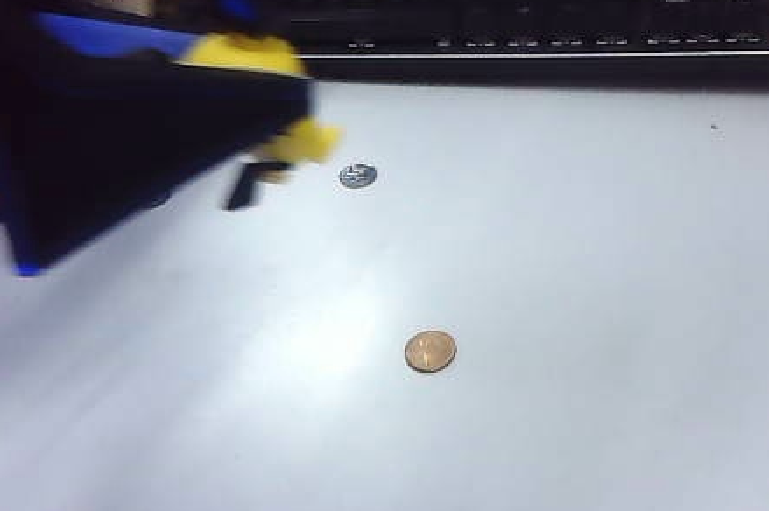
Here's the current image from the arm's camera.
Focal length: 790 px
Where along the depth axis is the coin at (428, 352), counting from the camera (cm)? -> It's roughly 30.6 centimeters from the lens.
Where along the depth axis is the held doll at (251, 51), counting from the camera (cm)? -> It's roughly 21.7 centimeters from the lens.
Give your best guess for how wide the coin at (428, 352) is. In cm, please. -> roughly 2.0 centimeters
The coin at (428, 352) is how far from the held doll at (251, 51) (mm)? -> Estimated: 136 millimeters.
